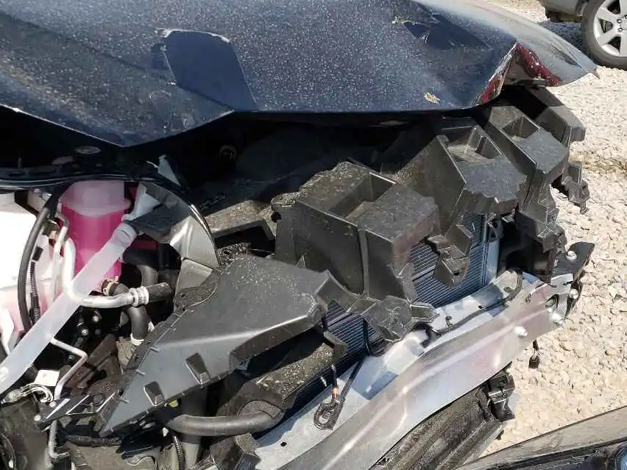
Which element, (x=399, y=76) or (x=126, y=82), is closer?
(x=126, y=82)

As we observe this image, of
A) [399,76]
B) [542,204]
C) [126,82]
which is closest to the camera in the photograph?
[126,82]

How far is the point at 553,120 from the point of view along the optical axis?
2214 millimetres

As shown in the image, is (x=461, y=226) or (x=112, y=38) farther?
(x=461, y=226)

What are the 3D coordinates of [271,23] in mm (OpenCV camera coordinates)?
(-84, -413, 1661)

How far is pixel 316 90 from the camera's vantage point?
1.57 meters

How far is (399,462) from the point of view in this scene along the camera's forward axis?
197cm

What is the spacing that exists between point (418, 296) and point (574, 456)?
0.49 m

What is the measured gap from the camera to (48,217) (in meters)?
1.52

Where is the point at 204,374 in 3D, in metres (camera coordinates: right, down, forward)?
(-0.20, 0.25, 1.47)

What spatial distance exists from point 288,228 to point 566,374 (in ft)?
6.84

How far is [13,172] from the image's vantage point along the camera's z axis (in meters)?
1.50

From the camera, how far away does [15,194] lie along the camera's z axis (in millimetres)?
1576

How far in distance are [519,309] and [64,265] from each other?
1186mm

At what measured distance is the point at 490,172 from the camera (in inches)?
69.6

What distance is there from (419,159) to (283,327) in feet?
1.74

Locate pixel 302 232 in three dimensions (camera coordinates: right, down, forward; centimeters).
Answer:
(-2, 0, 164)

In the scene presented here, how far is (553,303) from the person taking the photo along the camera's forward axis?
7.52 ft

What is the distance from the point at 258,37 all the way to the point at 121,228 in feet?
1.47

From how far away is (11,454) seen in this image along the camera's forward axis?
62.2 inches

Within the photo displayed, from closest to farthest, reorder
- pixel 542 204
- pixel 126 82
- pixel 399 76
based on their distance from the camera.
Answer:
pixel 126 82 < pixel 399 76 < pixel 542 204

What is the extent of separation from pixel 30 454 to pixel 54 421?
0.31 ft

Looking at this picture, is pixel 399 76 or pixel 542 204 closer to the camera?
pixel 399 76
